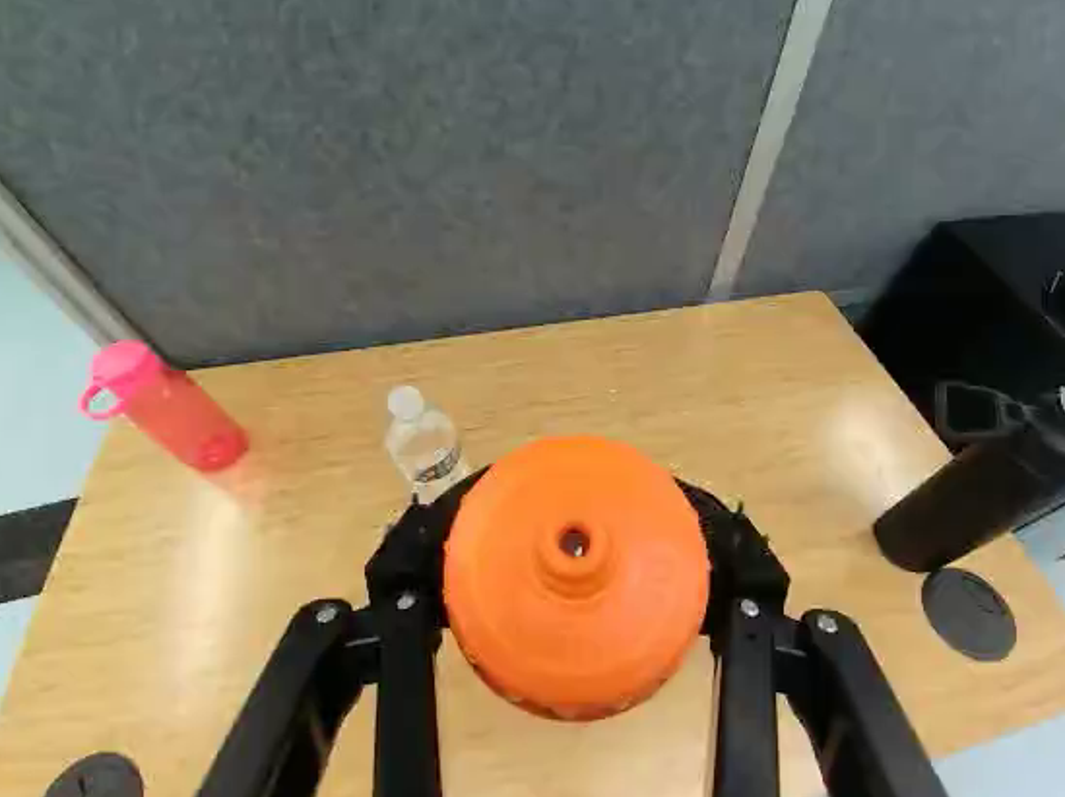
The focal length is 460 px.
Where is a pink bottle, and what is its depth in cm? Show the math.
Position in the image: (163, 404)
Opposite edges: (153, 437), (185, 372)
Size in the image = √((185 - 153)² + (437 - 372)²) = 72 px
True size ≈ 7.3 cm
Depth = focal length × true size / size in the image = 460 × 7.3 / 72 = 46.6 cm
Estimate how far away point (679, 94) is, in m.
0.513
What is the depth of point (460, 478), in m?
0.478
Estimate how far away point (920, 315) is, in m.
0.783
